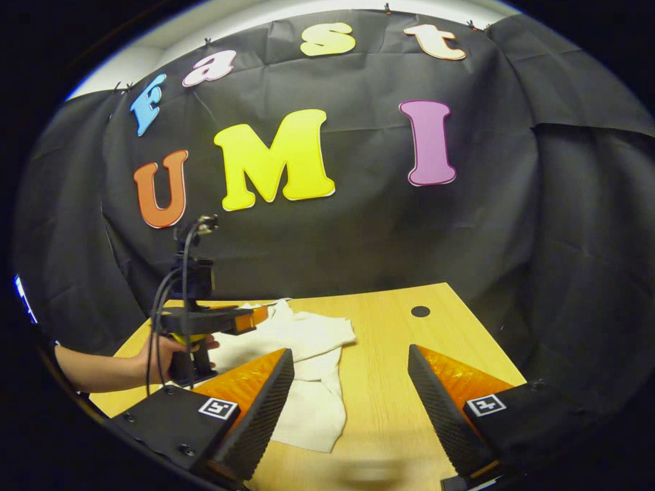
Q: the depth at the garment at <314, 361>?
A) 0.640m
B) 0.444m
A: B)
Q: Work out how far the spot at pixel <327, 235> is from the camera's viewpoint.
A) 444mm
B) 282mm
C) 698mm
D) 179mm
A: C)
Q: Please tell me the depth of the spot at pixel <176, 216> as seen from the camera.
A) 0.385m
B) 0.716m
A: B)
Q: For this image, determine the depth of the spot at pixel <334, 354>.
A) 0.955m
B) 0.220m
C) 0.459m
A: C)
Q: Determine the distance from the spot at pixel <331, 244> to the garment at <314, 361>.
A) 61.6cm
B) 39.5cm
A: B)
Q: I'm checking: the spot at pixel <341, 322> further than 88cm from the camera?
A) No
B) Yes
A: A)
